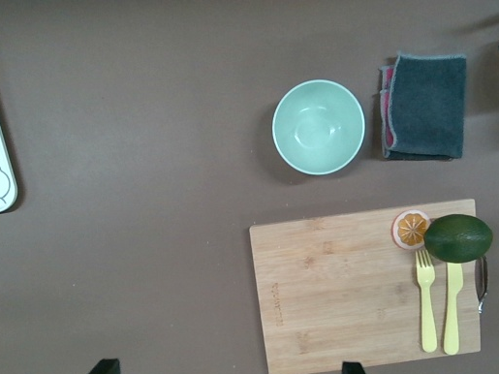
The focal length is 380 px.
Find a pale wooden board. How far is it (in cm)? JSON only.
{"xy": [337, 288], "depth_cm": 55.3}
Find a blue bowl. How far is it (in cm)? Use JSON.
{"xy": [318, 125], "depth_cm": 51.8}
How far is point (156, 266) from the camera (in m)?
0.564
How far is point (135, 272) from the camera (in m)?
0.565
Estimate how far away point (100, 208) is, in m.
0.551
